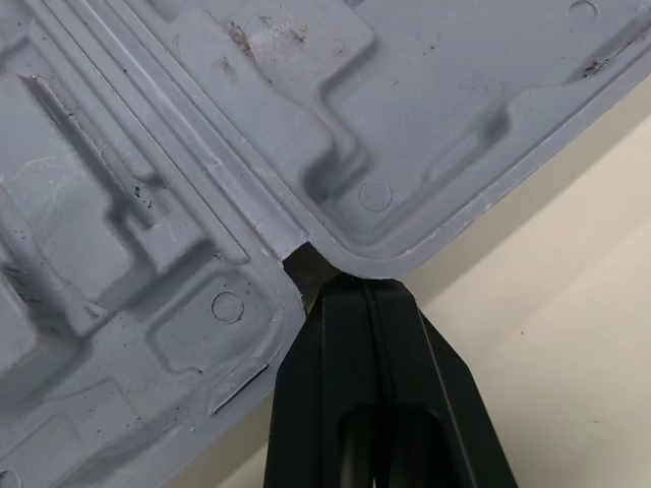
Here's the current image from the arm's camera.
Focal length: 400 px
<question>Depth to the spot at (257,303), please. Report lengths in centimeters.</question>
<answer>~9.9 centimeters</answer>
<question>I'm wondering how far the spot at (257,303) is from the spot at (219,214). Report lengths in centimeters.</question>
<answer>~2.5 centimeters</answer>
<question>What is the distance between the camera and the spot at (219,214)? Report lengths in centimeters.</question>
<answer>~8.9 centimeters</answer>
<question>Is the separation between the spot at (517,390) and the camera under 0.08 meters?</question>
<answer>No</answer>
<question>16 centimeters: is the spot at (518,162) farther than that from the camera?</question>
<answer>No</answer>
